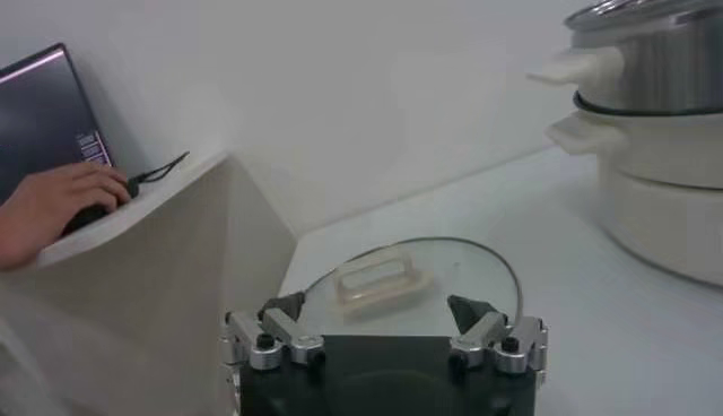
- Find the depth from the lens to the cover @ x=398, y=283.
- Roughly 395 millimeters from the viewpoint.
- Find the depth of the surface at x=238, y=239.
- Roughly 731 millimeters from the viewpoint.
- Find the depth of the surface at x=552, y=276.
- Roughly 368 millimeters from the viewpoint.
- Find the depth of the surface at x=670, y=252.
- Roughly 297 millimeters from the viewpoint.
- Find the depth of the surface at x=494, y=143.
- Roughly 644 millimeters from the viewpoint.
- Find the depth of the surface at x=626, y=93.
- Roughly 269 millimeters from the viewpoint.
